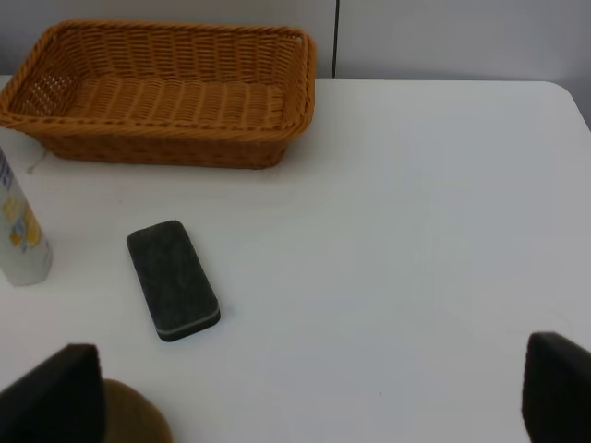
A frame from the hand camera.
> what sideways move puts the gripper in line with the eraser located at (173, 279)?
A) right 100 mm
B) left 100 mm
B
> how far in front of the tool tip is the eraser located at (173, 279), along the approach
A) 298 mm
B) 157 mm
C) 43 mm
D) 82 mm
A
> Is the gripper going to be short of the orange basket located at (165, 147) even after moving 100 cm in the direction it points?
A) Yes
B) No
B
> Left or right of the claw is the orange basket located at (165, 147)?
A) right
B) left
B
